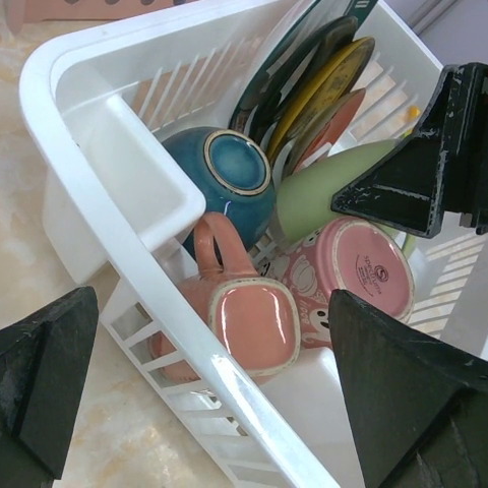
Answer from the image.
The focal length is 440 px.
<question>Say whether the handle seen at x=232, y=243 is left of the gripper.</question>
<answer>Nope</answer>
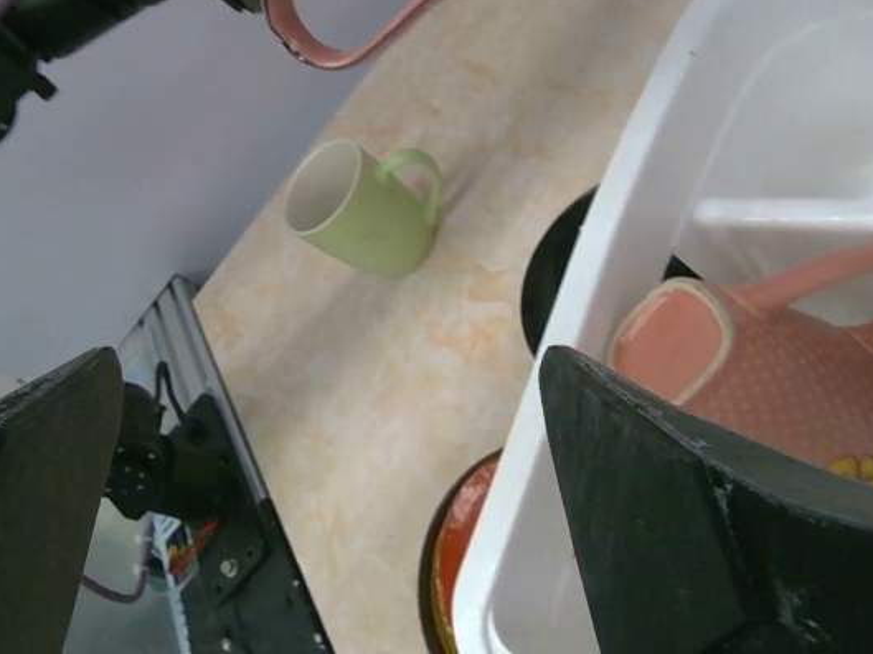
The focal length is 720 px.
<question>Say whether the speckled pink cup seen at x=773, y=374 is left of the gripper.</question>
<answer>Nope</answer>
